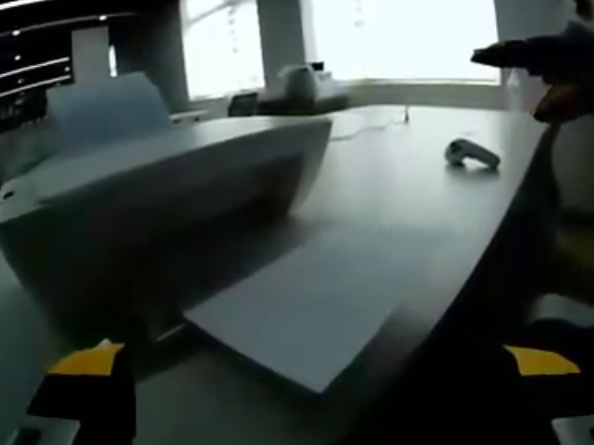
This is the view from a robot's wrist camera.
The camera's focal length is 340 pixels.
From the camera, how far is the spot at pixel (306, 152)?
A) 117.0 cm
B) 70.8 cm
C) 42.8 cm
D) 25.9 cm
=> C
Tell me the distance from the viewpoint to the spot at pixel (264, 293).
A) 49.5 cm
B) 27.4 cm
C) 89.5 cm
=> B
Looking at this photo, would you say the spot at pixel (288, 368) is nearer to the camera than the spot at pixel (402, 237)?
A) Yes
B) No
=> A
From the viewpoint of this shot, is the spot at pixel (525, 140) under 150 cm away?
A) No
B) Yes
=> B
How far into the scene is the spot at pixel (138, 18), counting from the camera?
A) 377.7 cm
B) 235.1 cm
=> A
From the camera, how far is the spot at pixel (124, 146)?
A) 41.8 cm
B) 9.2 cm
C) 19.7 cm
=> A
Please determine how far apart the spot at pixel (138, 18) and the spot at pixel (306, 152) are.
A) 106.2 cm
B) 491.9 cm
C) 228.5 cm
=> B
